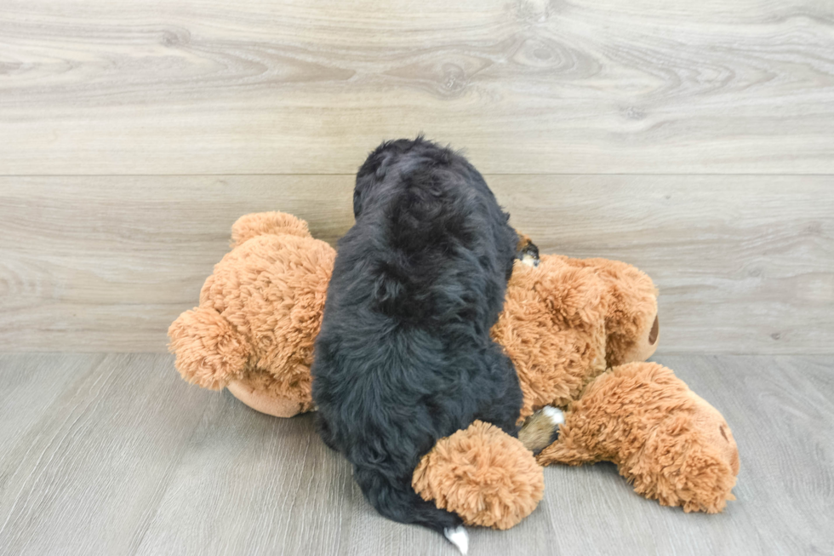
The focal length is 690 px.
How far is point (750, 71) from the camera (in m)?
0.658
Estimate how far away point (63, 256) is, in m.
0.751
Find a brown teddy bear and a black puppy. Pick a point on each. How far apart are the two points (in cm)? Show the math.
Brown teddy bear: pixel (539, 336), depth ~ 58.4 cm
Black puppy: pixel (414, 324), depth ~ 50.8 cm
Difference in the image plane ~ 10.7 cm
Depth difference = 58.4 - 50.8 = 7.6 cm
Total distance = sqrt(difference in the image plane**2 + depth difference**2) = sqrt(10.7**2 + 7.6**2) = 13.1 cm
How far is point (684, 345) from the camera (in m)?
0.767
